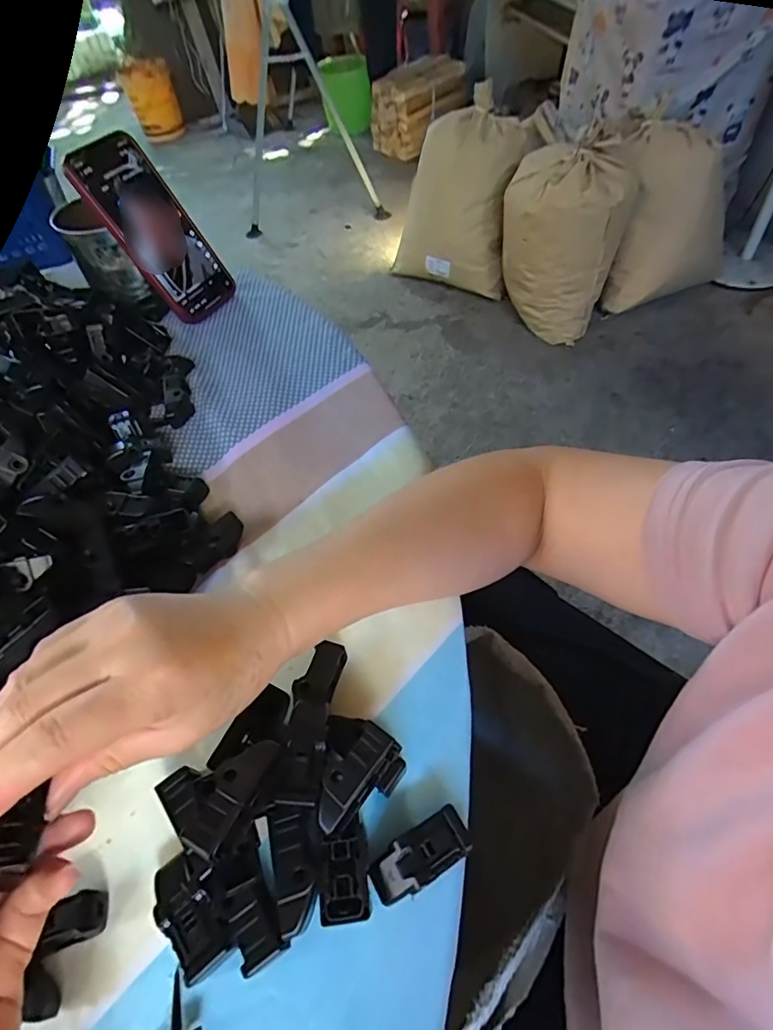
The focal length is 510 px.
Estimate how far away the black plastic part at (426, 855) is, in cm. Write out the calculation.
Edges: (374, 887), (465, 826)
Physical span across the view ≈ 5.2 cm
Span in pixels = √((465 - 374)² + (887 - 826)²) = 110 px
Depth = focal length × physical span / span in pixels = 510 × 5.2 / 110 = 24.1 cm
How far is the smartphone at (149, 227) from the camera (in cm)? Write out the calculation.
Edges: (89, 142), (215, 311)
Physical span across the view ≈ 20.2 cm
Span in pixels = √((215 - 89)² + (311 - 142)²) = 211 px
Depth = focal length × physical span / span in pixels = 510 × 20.2 / 211 = 48.8 cm
